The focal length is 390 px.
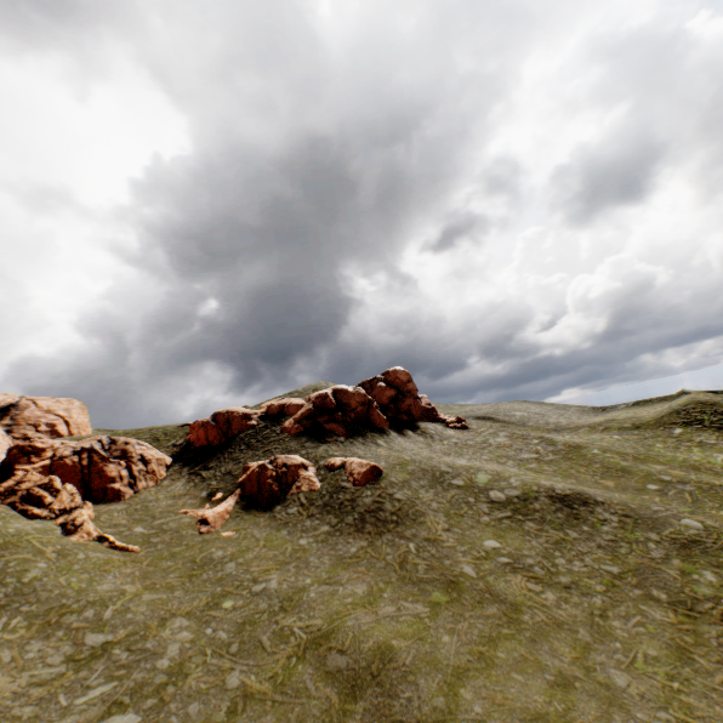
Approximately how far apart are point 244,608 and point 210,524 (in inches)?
393

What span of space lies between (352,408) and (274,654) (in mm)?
26273

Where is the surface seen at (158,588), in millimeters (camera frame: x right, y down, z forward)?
(-11319, 12813, 21844)

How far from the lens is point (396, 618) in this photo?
1927 centimetres

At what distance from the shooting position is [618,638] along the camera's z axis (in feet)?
59.6

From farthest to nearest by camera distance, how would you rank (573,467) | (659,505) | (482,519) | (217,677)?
(573,467), (659,505), (482,519), (217,677)

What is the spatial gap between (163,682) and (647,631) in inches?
872

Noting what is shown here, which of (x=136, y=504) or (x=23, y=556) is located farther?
(x=136, y=504)

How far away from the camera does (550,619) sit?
758 inches

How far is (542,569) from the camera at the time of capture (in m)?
23.2

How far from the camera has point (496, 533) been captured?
26499mm

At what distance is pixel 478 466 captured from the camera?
3608 cm

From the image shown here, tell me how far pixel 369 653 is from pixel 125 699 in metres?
9.73

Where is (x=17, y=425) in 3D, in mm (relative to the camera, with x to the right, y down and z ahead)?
(-50569, 9680, 57730)

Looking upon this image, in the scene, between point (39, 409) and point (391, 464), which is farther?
point (39, 409)

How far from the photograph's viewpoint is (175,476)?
38.6m

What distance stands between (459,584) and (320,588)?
7732mm

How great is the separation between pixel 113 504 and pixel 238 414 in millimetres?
14910

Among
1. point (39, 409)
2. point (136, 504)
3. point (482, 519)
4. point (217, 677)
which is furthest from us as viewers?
point (39, 409)

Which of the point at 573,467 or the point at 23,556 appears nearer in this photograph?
the point at 23,556

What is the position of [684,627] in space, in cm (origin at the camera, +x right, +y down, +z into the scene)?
(1592, 1320, 1898)

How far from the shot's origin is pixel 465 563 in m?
23.5

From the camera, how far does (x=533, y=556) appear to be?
24.3 metres
